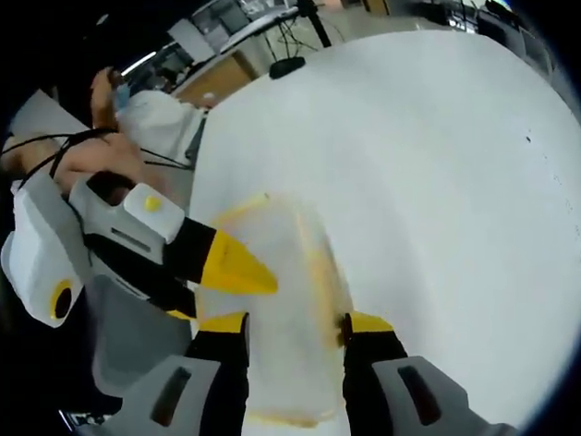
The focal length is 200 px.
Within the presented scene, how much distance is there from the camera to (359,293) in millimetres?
164

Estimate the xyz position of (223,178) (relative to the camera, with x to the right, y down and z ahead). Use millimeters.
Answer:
(-113, -67, 314)

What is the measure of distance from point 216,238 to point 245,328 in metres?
0.05

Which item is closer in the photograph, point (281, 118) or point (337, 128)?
point (337, 128)

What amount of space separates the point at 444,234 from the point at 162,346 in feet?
1.29

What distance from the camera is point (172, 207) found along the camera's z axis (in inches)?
3.00

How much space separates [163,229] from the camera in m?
0.07

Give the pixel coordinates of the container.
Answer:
(272, 299)

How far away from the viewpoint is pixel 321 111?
0.28 metres

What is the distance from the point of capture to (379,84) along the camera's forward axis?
0.826 ft

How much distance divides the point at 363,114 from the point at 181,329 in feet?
1.42

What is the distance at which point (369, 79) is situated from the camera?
0.27m

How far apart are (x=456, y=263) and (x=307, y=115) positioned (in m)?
0.29

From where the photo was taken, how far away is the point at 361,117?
0.783 feet

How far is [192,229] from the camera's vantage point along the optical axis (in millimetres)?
79

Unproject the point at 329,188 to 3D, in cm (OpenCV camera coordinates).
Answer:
(4.4, -3.3, 21.9)

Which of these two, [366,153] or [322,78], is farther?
[322,78]

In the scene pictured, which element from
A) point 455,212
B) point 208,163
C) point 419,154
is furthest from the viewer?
point 208,163
